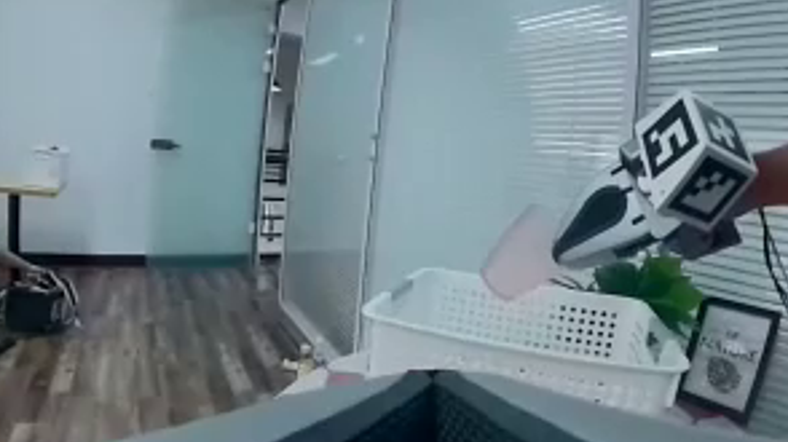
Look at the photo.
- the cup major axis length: 4.3 inches
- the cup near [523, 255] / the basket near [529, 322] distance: 9.7 inches
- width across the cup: 2.8 inches
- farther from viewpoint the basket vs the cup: the basket
